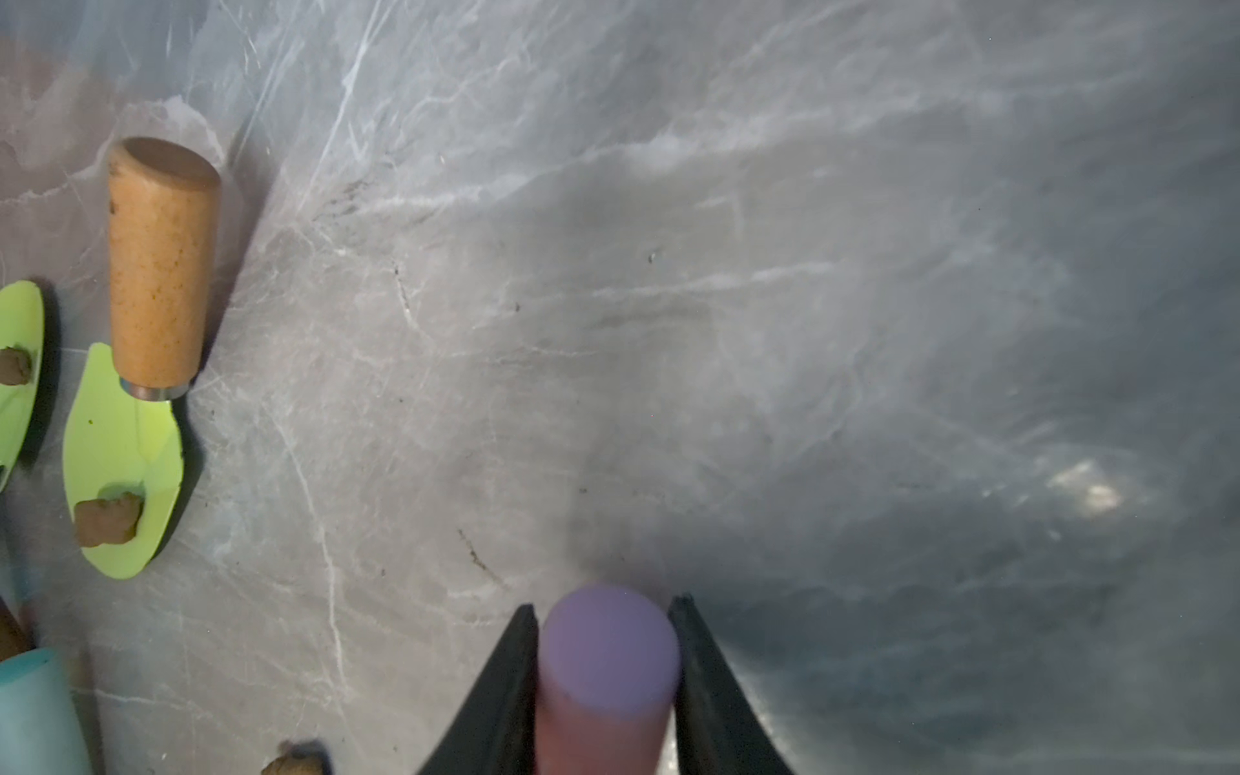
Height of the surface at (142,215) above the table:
3.4 cm
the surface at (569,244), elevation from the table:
0.0 cm
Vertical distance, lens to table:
10.0 cm
